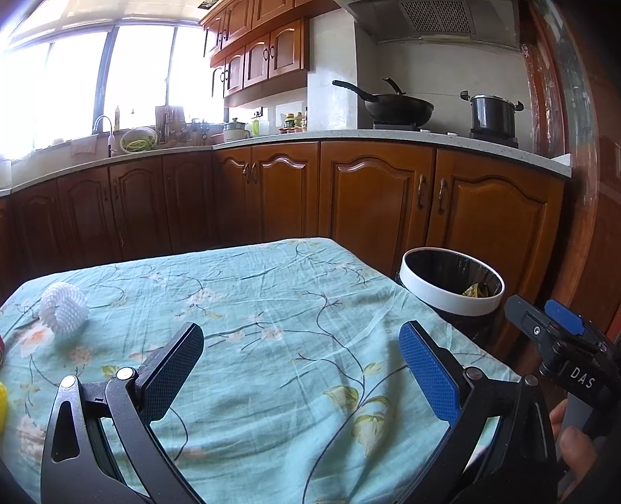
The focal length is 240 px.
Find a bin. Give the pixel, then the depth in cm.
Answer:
[452, 285], 41.7 cm

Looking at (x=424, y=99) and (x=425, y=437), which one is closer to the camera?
(x=425, y=437)

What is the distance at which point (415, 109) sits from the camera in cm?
74.3

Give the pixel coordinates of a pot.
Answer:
[493,114]

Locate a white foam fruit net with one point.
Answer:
(64, 308)

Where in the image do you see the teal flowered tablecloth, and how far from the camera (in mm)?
[272,310], 298 mm

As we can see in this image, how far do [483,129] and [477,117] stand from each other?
0.06 m

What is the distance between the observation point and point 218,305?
304 mm

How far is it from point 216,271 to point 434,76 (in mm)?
1352

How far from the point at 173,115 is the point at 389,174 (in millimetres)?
1602

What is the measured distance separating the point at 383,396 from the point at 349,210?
2.485 feet

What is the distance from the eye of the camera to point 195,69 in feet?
5.20

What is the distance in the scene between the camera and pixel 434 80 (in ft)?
2.78

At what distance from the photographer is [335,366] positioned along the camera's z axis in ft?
0.69

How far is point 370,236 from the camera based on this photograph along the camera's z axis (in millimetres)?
831

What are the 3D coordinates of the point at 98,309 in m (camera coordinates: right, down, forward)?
(-0.300, 0.083, 0.258)

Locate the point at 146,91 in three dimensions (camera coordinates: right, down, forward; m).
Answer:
(-1.296, -1.384, 1.359)

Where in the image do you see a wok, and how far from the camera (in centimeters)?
[400, 107], 74.7 centimeters

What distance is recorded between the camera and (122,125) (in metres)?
1.24

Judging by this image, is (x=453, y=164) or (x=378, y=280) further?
(x=453, y=164)

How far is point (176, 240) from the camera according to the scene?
4.595 feet
